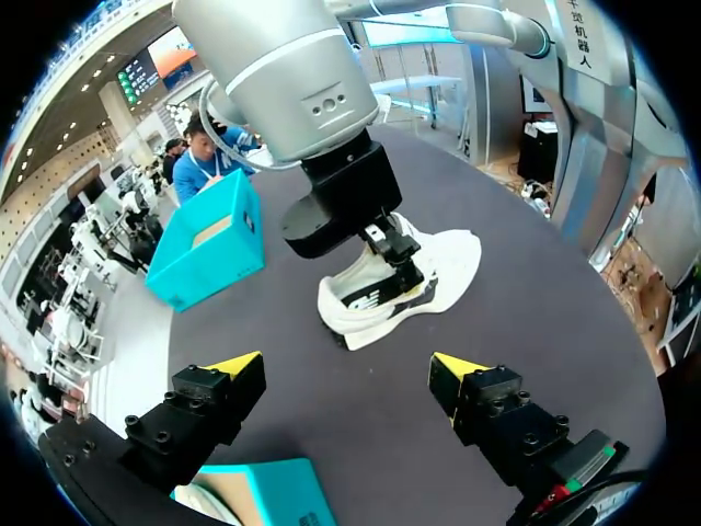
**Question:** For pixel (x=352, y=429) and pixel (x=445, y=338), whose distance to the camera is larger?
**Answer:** Pixel (x=445, y=338)

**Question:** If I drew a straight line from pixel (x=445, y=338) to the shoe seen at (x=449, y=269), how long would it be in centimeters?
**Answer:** Roughly 10.5 cm

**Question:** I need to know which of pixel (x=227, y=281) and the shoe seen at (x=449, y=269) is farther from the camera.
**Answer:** Pixel (x=227, y=281)

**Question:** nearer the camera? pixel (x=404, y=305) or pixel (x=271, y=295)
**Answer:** Pixel (x=404, y=305)

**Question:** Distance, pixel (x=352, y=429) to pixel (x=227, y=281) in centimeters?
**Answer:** Roughly 42.5 cm

